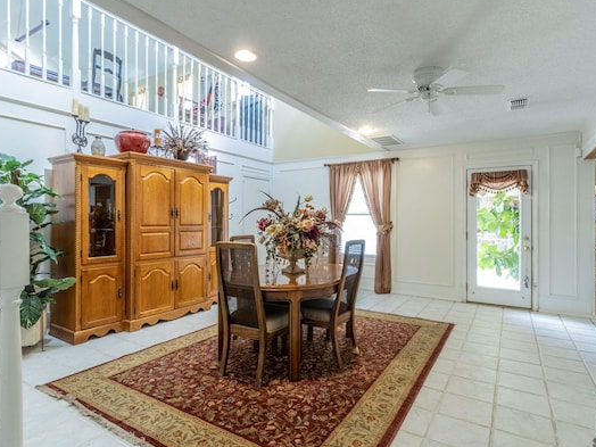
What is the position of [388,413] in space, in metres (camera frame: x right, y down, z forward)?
(0.58, 1.22, 2.16)

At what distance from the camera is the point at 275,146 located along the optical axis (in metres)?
6.82

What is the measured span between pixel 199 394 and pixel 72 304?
1840 mm

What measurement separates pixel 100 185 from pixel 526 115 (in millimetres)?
4768

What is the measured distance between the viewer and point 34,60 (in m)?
5.27

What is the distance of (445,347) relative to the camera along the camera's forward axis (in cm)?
334

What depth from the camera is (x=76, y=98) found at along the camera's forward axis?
3754mm

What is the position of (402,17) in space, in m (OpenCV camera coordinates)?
(0.63, -1.25, 2.06)

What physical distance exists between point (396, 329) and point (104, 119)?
13.9ft

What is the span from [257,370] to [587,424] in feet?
6.98

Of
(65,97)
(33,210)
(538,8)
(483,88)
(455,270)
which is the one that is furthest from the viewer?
(455,270)

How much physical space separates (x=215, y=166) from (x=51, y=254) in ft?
9.72

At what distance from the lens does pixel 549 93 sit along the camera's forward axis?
3.26 metres

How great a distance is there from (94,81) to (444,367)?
513 cm

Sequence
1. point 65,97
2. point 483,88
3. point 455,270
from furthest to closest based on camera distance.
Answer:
point 455,270, point 65,97, point 483,88

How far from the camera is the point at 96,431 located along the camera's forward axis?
6.34ft

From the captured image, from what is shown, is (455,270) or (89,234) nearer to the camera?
(89,234)

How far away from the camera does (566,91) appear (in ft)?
10.5

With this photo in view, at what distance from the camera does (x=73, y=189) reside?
10.8 ft

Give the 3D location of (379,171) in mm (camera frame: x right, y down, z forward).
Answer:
(1404, -902, 5816)

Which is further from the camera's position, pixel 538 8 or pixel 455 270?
pixel 455 270

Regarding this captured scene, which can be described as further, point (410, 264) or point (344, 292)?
point (410, 264)

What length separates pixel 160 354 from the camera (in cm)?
304
